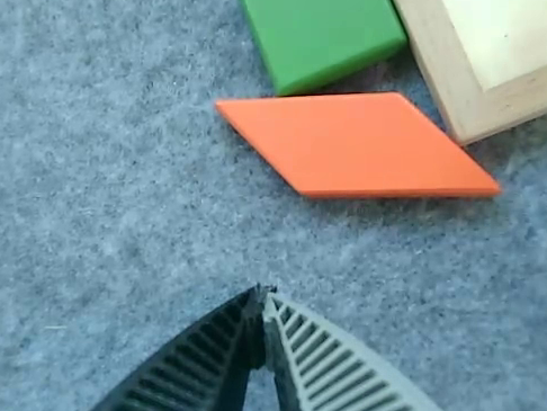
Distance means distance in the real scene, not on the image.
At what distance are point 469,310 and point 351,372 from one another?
4.6cm

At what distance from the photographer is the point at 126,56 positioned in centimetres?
15.4

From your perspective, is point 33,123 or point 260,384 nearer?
point 260,384

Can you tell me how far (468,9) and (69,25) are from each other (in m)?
0.12

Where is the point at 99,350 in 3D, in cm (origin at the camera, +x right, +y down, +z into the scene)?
(-4.9, 4.1, 14.5)

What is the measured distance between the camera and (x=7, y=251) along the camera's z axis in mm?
155

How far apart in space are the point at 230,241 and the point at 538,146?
83mm

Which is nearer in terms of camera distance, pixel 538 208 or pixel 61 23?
pixel 538 208

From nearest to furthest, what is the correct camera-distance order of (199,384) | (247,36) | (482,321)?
(199,384) < (482,321) < (247,36)

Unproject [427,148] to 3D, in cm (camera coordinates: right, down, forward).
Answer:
(3.7, -1.4, 12.0)

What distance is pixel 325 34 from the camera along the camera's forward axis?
12.9cm

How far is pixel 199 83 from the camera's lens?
0.15 m

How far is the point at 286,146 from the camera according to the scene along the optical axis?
0.13 m

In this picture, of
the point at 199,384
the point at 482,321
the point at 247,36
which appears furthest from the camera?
the point at 247,36

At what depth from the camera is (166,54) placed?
0.15 m

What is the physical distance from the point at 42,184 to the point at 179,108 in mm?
48

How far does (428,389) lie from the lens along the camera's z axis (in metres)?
0.12

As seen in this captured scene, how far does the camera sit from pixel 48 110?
0.517ft

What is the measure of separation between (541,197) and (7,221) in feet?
0.49

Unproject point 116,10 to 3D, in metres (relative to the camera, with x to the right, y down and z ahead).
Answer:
(-0.046, -0.058, 0.156)

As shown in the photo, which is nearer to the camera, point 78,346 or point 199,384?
point 199,384

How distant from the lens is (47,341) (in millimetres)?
149

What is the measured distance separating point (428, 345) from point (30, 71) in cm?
14.0
